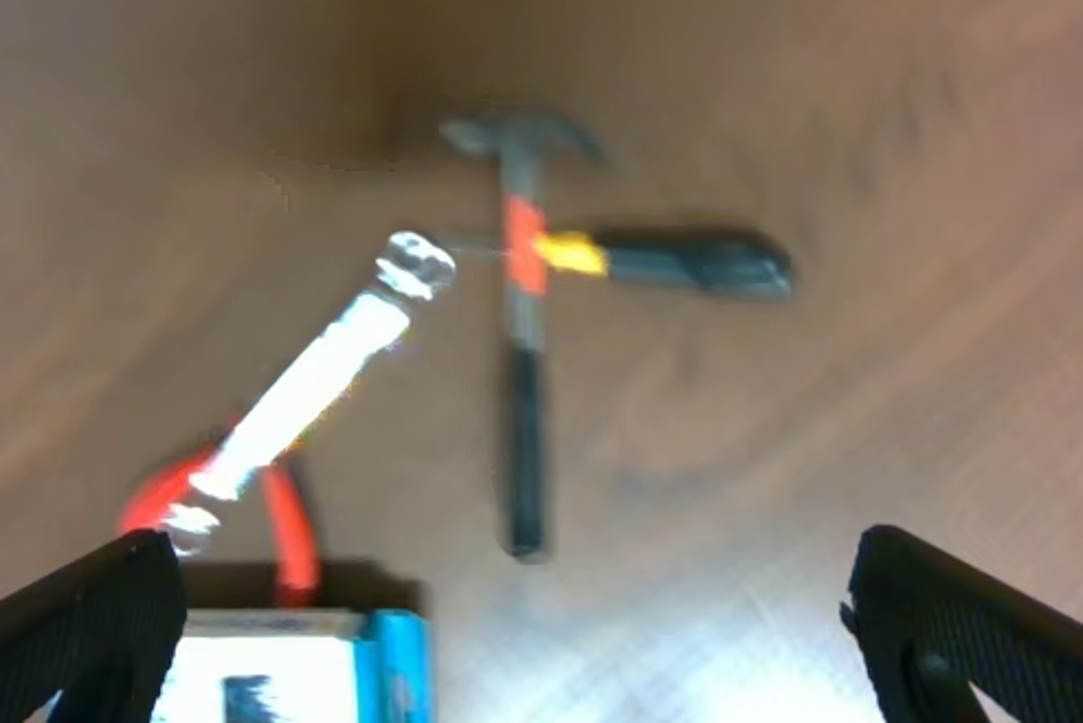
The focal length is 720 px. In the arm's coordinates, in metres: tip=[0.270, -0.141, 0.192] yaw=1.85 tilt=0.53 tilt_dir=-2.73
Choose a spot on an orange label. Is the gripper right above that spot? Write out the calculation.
Orange label: at (526, 269)
Where the gripper would land: (540, 454)
Error right in the image ≈ -0.006 m
Error up in the image ≈ 0.078 m
Image right, in the arm's axes = (cos(yaw), sin(yaw)) = (cos(1.85), sin(1.85)) = (-0.276, 0.961)
Image up, in the arm's axes = (-sin(yaw), cos(yaw)) = (-0.961, -0.276)
Move = error right × image right + error up × image up = -0.006 × (-0.276, 0.961) + 0.078 × (-0.961, -0.276) = (-0.073, -0.027) m
Target = tip + move = (0.270, -0.141) + (-0.073, -0.027) = (0.197, -0.168) m
Length of the move = √((-0.073)² + (-0.027)²) = 0.078 m
Lined up (within 0.02 m)? 0.078 ≥ 0.02, so no
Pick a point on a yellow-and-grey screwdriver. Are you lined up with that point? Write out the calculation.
Yellow-and-grey screwdriver: at (732, 262)
Where the gripper would land: (540, 454)
Error right in the image ≈ 0.079 m
Error up in the image ≈ 0.078 m
Image right, in the arm's axes = (cos(yaw), sin(yaw)) = (cos(1.85), sin(1.85)) = (-0.276, 0.961)
Image up, in the arm's axes = (-sin(yaw), cos(yaw)) = (-0.961, -0.276)
Move = error right × image right + error up × image up = 0.079 × (-0.276, 0.961) + 0.078 × (-0.961, -0.276) = (-0.097, 0.054) m
Target = tip + move = (0.270, -0.141) + (-0.097, 0.054) = (0.173, -0.087) m
Length of the move = √((-0.097)² + 0.054²) = 0.111 m
Lined up (within 0.02 m)? 0.111 ≥ 0.02, so no
